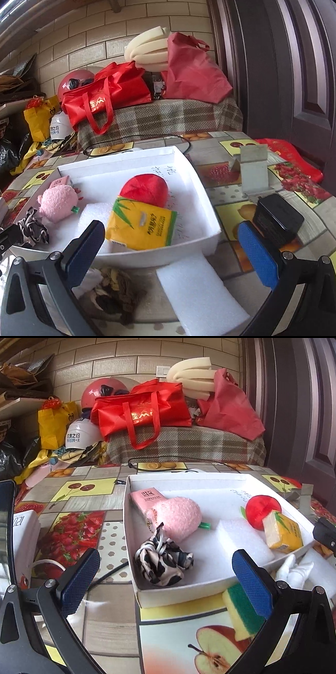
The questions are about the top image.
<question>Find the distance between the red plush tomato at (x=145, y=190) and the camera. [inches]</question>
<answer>7.8 in</answer>
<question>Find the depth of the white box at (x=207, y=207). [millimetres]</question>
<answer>179 mm</answer>
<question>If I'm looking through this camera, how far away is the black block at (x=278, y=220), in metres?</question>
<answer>0.144 m</answer>
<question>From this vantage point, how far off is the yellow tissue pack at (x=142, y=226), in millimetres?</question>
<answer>154 mm</answer>
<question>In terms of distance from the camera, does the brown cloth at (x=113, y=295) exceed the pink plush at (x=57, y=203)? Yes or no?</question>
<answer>no</answer>
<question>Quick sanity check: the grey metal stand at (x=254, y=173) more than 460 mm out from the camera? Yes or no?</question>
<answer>no</answer>
